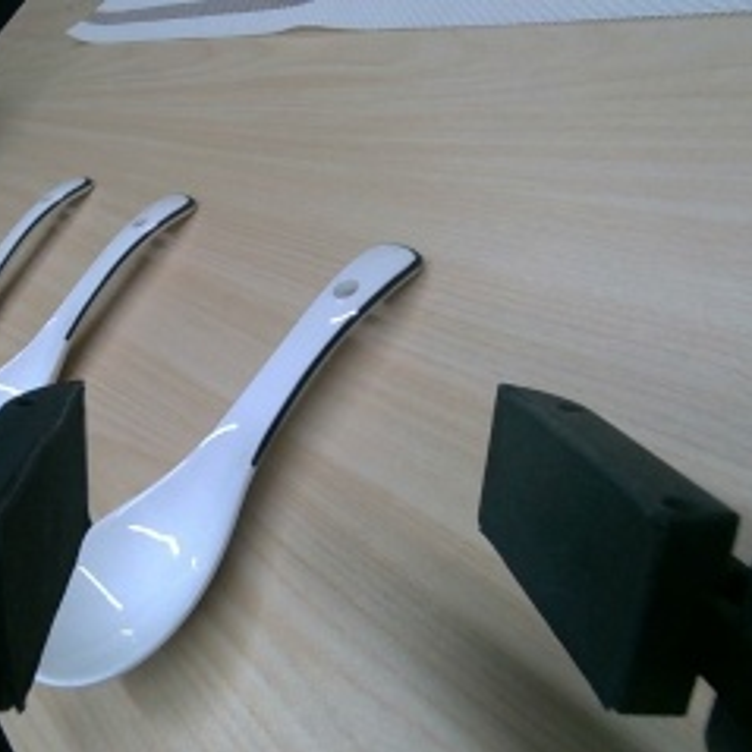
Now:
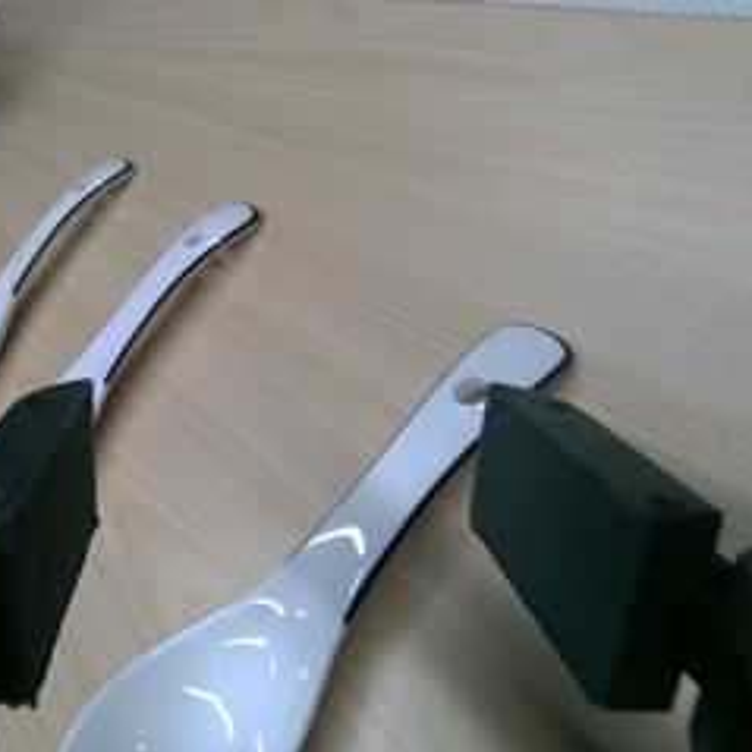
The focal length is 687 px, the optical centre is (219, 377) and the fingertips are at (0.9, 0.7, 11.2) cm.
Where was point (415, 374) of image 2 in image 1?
[310, 295]
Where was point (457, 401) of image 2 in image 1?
[336, 297]
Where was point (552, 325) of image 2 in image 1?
[407, 242]
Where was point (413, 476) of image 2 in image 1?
[300, 356]
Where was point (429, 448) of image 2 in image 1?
[312, 335]
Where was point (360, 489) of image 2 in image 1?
[259, 377]
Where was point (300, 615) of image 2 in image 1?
[216, 467]
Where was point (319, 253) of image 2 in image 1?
[240, 223]
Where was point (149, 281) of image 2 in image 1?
[100, 260]
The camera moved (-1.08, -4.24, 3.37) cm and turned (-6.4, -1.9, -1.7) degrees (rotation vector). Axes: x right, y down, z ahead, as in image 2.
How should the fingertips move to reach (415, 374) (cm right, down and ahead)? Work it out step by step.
Match in image 1: (310, 295)
Lens distortion: small
Corrected for the turn = (310, 295) rotated by (6.4, 1.9, 1.7) degrees = (339, 218)
Disparity in y = 218 - 374 = -156 px
Pixels from centre = 218 - 377 = -159 px
Depth = (focal length * move down - pixels from centre * move ahead) / disparity = (687 * (-4.24) - (-159) * 3.37) / (-156) = (-2912.88 - (-535.83)) / (-156) = -2377.05 / (-156) = 15.2 cm
Right of the camera = (x - centre x) * depth / focal length = (415 - 219) * 15.2 / 687 = 4.3 cm
Down from the camera = (y - centre y) * depth / focal length = (374 - 377) * 15.2 / 687 = -0.1 cm
Offset = (right, down, depth) - fingertips = (4.3, -0.1, 15.2) - (0.9, 0.7, 11.2) = (3.4, -0.8, 4.0) cm
Between the fingers? no
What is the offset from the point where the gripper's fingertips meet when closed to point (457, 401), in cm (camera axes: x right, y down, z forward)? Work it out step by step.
Match in image 1: (336, 297)
Lens distortion: small
Corrected for the turn = (336, 297) rotated by (6.4, 1.9, 1.7) degrees = (366, 221)
Disparity in y = 221 - 401 = -180 px
Pixels from centre = 221 - 377 = -156 px
Depth = (focal length * move down - pixels from centre * move ahead) / disparity = (687 * (-4.24) - (-156) * 3.37) / (-180) = (-2912.88 - (-525.72)) / (-180) = -2387.16 / (-180) = 13.3 cm
Right of the camera = (x - centre x) * depth / focal length = (457 - 219) * 13.3 / 687 = 4.6 cm
Down from the camera = (y - centre y) * depth / focal length = (401 - 377) * 13.3 / 687 = 0.5 cm
Offset = (right, down, depth) - fingertips = (4.6, 0.5, 13.3) - (0.9, 0.7, 11.2) = (3.7, -0.2, 2.1) cm
Between the fingers? no
